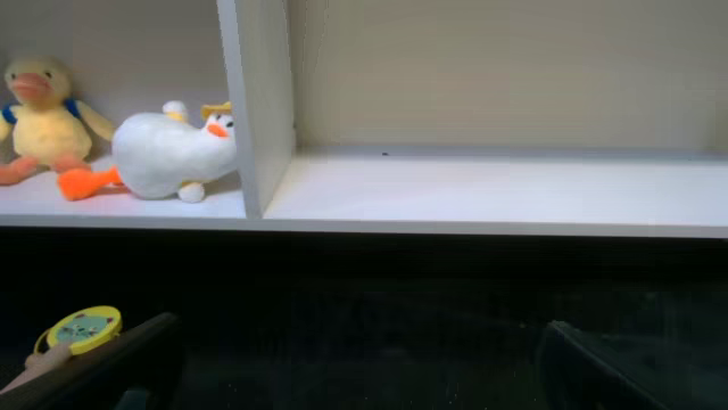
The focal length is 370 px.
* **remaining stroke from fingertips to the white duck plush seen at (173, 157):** 20.8 cm
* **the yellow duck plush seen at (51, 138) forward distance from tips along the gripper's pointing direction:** 27.1 cm
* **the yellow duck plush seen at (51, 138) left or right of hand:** left
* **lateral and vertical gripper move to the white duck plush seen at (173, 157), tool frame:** left by 15.7 cm; down by 3.2 cm
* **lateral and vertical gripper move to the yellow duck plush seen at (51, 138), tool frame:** left by 30.8 cm; down by 3.7 cm
